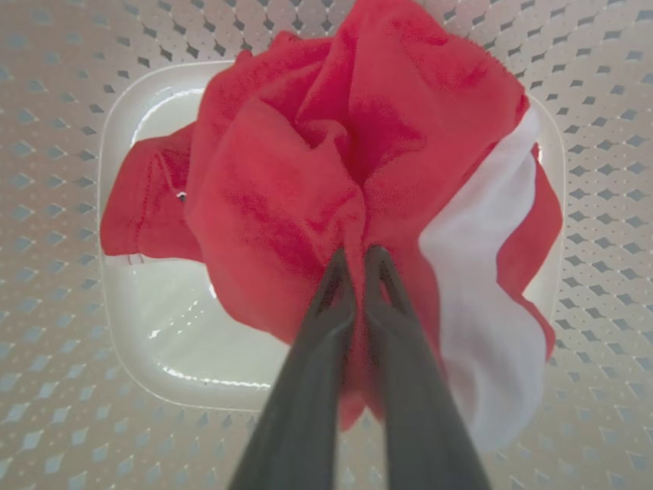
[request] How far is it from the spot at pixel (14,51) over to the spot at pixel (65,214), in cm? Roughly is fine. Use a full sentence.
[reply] Measured point to point, the spot at pixel (14,51) and the spot at pixel (65,214) are 7 centimeters apart.
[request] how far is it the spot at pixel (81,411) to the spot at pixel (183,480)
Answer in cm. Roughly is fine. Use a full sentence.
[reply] Between the spot at pixel (81,411) and the spot at pixel (183,480), the distance is 5 centimeters.
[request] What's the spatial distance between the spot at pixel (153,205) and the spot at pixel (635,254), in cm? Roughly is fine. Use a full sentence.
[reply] The spot at pixel (153,205) and the spot at pixel (635,254) are 23 centimeters apart.
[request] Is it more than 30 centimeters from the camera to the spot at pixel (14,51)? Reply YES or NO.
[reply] NO.
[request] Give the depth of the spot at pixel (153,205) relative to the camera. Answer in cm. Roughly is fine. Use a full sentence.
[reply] The spot at pixel (153,205) has a depth from the camera of 19 centimeters.
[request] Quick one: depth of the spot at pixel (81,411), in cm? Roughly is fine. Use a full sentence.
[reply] In camera coordinates, the spot at pixel (81,411) has a depth of 17 centimeters.
